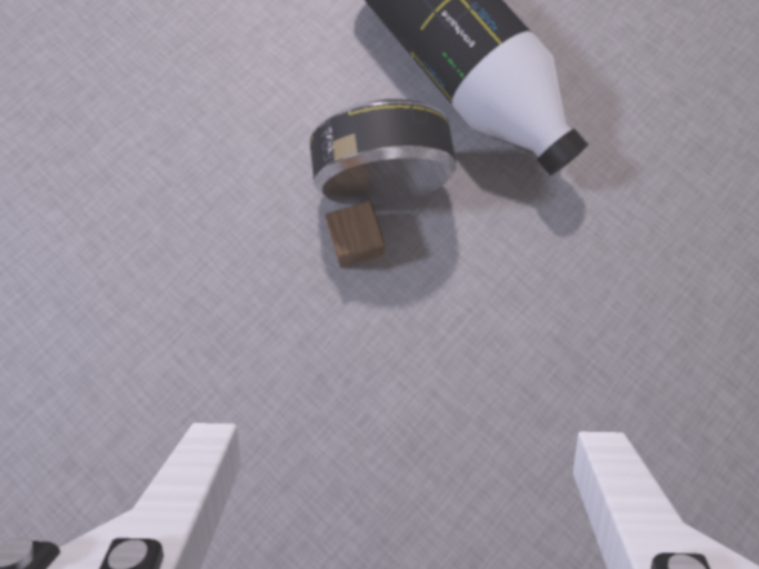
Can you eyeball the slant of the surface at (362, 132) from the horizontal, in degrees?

17°

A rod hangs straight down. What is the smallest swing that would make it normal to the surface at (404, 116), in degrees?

16°

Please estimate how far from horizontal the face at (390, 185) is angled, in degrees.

90°

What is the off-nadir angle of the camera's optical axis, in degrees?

11°

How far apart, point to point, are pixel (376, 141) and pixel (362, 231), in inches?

2.6 in

